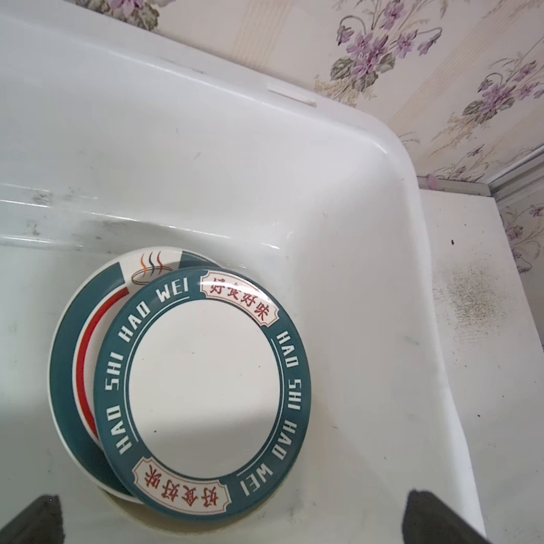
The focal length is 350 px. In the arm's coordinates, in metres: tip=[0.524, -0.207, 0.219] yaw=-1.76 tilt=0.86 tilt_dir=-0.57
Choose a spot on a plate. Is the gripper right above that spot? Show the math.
Plate: at (203, 378)
Going straight down, the gripper lands at: (139, 465)
Error right in the image ≈ 0.049 m
Error up in the image ≈ 0.061 m
Image right, in the arm's axes = (cos(yaw), sin(yaw)) = (cos(-1.76), sin(-1.76)) = (-0.188, -0.982)
Image up, in the arm's axes = (-sin(yaw), cos(yaw)) = (0.982, -0.188)
Move = error right * image right + error up * image up = 0.049 * (-0.188, -0.982) + 0.061 * (0.982, -0.188) = (0.051, -0.060) m
Goal = tip + move = (0.524, -0.207) + (0.051, -0.060) = (0.575, -0.267) m
Length of the move = sqrt(0.051^2 + (-0.060)^2) = 0.079 m
Lined up (within 0.02 m)? 0.079 >= 0.02, so no
